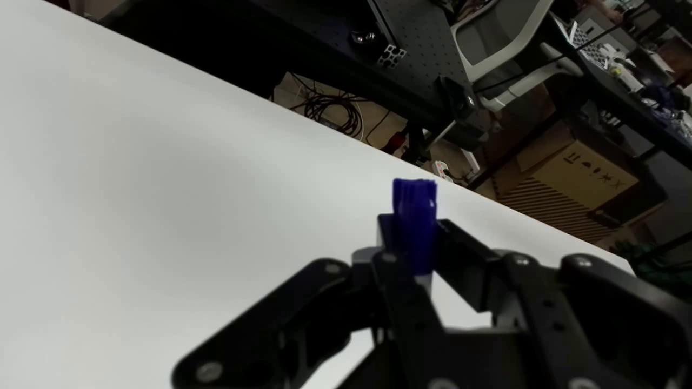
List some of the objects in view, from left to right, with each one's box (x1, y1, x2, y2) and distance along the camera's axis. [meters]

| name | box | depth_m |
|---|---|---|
| gray office chair | [451, 0, 582, 112] | 1.800 |
| cardboard box | [493, 118, 667, 242] | 2.067 |

